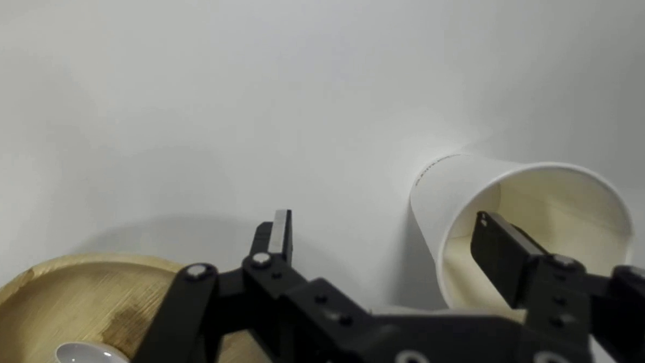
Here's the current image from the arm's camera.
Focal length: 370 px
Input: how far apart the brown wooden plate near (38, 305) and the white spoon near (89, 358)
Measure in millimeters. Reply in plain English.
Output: The actual distance between the brown wooden plate near (38, 305) and the white spoon near (89, 358) is close to 50 millimeters.
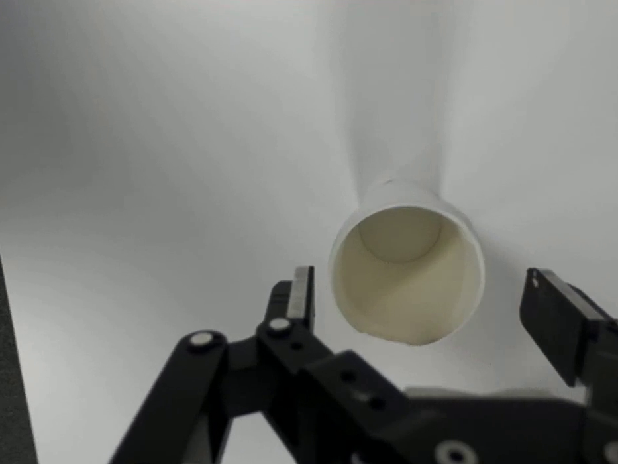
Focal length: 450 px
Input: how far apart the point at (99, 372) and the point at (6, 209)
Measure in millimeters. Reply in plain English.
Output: The actual distance between the point at (99, 372) and the point at (6, 209) is close to 157 millimeters.
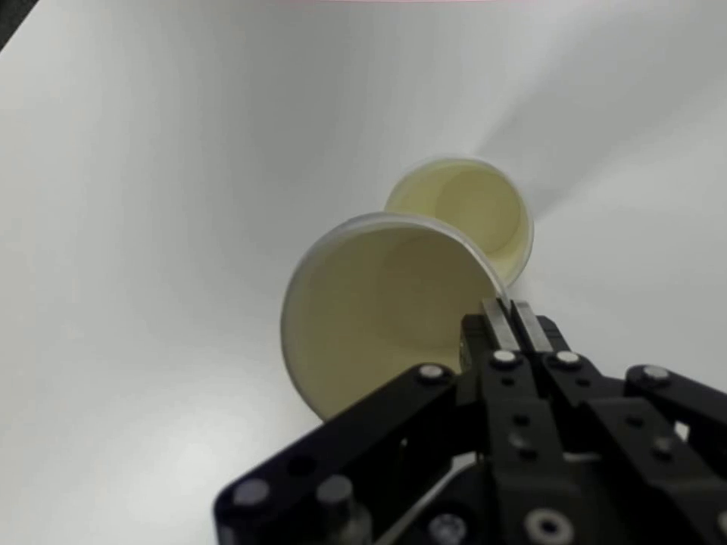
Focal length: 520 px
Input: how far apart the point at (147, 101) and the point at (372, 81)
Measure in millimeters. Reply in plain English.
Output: The actual distance between the point at (147, 101) and the point at (372, 81) is close to 179 millimeters.
